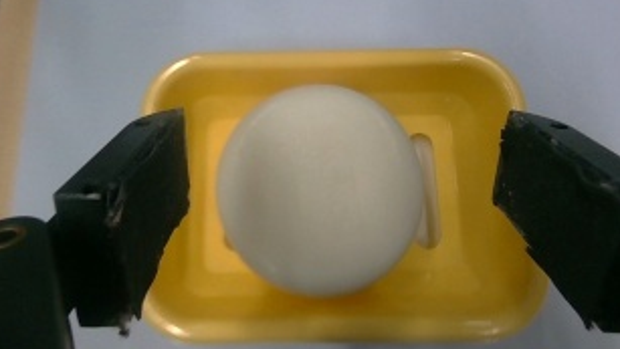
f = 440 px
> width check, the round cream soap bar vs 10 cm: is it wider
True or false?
false
